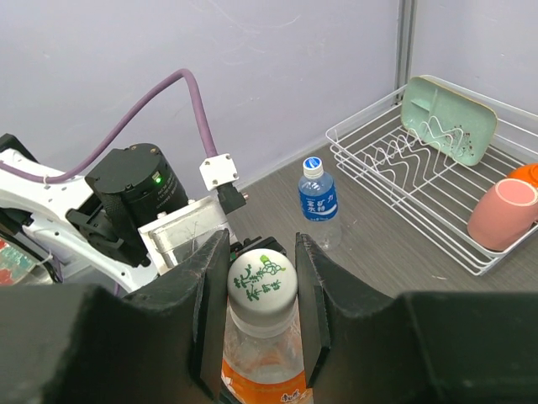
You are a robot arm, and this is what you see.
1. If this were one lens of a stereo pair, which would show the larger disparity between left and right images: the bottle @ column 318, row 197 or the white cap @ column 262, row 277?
the white cap
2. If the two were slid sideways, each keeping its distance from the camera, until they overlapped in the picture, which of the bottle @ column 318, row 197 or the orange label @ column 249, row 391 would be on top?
the orange label
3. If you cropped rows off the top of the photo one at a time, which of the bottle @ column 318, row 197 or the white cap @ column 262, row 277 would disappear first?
the bottle
